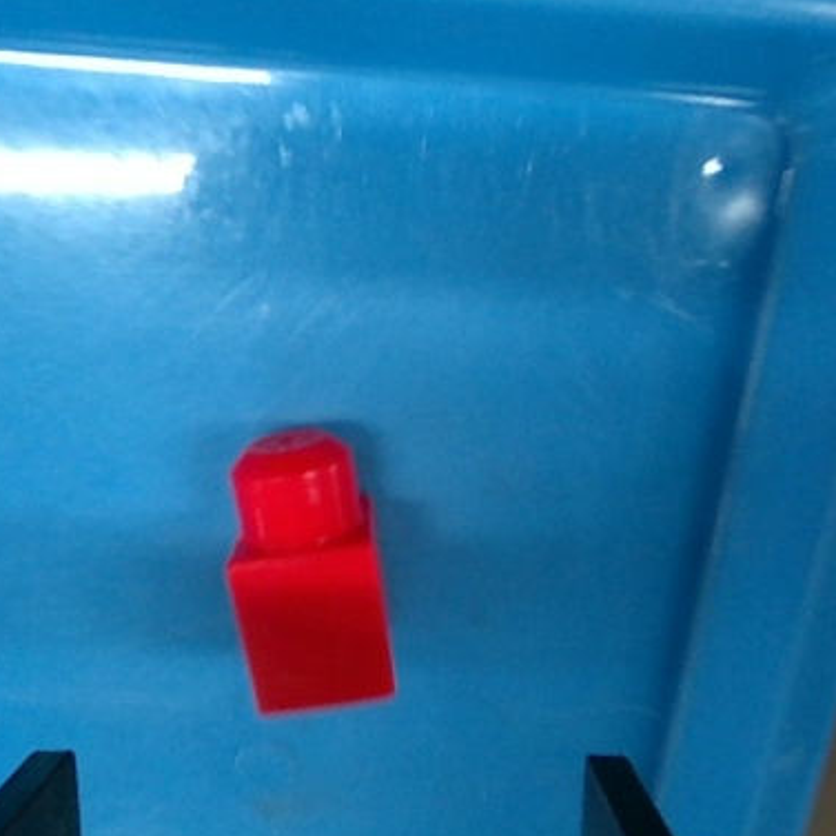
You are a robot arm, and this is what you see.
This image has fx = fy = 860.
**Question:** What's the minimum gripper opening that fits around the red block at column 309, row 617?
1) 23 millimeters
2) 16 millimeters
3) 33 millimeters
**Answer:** 3) 33 millimeters

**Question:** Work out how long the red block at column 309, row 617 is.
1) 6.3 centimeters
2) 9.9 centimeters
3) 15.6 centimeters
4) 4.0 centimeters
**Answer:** 1) 6.3 centimeters

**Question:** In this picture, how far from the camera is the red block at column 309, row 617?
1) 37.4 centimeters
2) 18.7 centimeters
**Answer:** 2) 18.7 centimeters

